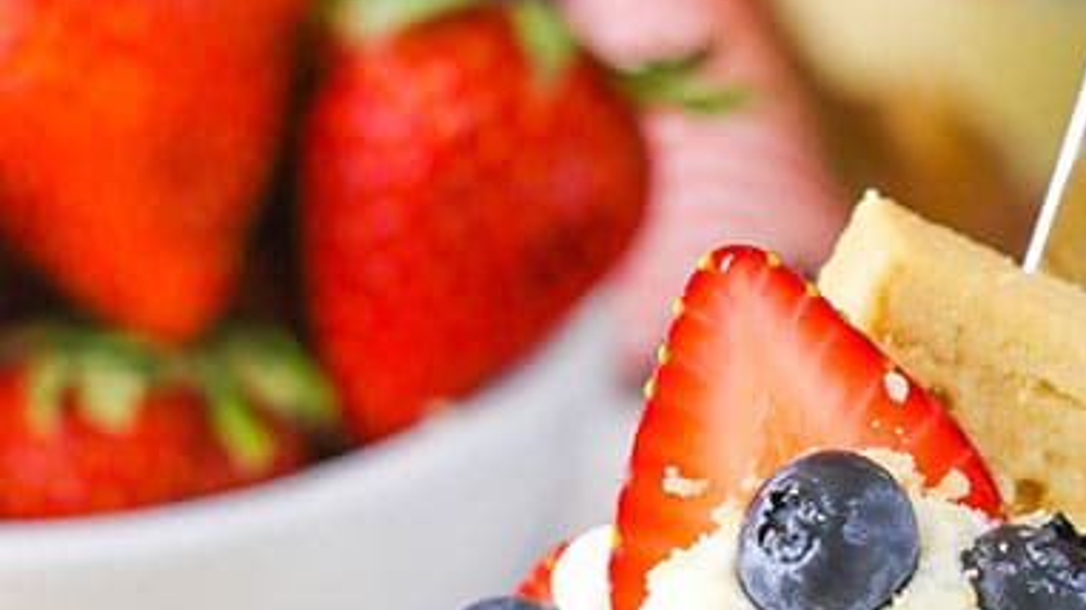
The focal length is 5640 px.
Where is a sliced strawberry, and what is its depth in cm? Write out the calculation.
Position in the image: (765, 411)
Endpoints: (625, 477), (887, 357)
Span in the image = √((887 - 625)² + (477 - 357)²) = 288 px
Physical span ≈ 2.0 cm
Depth = focal length × physical span / span in the image = 5640 × 2.0 / 288 = 39.2 cm
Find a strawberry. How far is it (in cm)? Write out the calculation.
Position in the image: (454, 192)
Endpoints: (391, 431), (505, 4)
Span in the image = √((505 - 391)² + (431 - 4)²) = 442 px
Physical span ≈ 4.2 cm
Depth = focal length × physical span / span in the image = 5640 × 4.2 / 442 = 53.6 cm
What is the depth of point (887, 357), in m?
0.399
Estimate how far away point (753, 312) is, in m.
0.395
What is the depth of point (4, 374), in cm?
53.7
